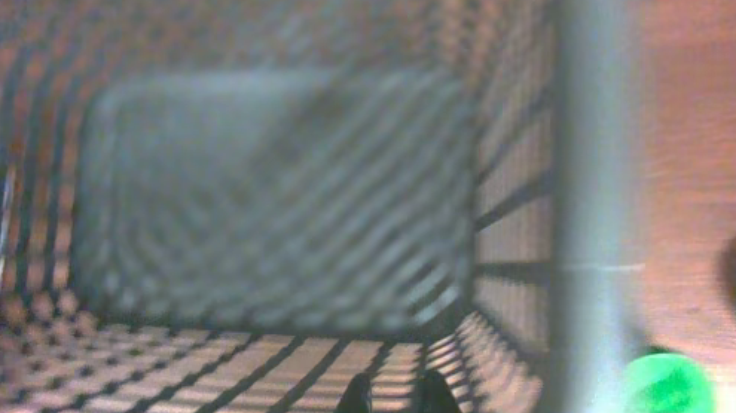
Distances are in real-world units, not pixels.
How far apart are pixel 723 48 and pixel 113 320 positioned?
1.942 feet

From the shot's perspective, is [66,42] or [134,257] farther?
[134,257]

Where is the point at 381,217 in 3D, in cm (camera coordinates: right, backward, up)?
(1.2, -41.6, -1.0)

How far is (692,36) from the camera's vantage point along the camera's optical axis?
15.86 inches

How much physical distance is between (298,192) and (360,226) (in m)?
0.06

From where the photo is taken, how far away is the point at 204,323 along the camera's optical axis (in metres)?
0.44

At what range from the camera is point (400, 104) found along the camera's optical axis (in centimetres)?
42.1

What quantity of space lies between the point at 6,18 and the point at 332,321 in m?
0.33

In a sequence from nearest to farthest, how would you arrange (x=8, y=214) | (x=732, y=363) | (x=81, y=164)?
(x=732, y=363)
(x=8, y=214)
(x=81, y=164)

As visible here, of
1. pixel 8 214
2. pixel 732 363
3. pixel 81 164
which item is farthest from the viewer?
pixel 81 164

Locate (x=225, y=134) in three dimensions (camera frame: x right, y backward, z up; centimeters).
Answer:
(-12.9, -45.2, 6.5)

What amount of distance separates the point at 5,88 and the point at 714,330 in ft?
2.00

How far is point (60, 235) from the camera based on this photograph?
0.46m

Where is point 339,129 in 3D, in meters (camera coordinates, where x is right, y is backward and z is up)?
(-0.024, -0.431, 0.067)

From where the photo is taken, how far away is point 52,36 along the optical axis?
0.40m

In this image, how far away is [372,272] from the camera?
0.41 m

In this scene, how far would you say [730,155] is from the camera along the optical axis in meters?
0.39

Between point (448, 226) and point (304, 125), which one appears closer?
point (448, 226)

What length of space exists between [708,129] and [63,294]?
0.59m

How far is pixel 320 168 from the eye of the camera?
431 millimetres

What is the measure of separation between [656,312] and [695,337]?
0.04m

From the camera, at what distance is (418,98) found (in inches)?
16.47

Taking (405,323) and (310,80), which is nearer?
(405,323)
